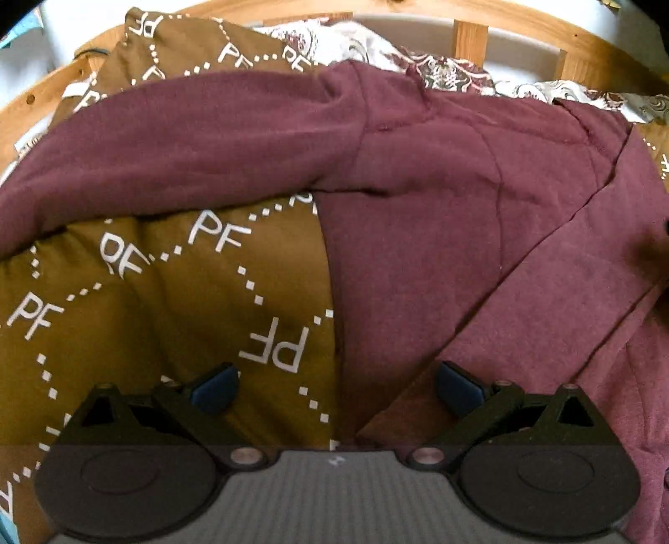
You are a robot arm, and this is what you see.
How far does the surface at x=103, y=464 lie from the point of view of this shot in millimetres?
44
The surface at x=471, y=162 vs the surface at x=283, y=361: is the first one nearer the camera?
No
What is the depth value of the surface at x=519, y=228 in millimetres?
197
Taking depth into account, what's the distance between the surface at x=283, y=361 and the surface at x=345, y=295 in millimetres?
51
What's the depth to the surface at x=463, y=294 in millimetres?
177
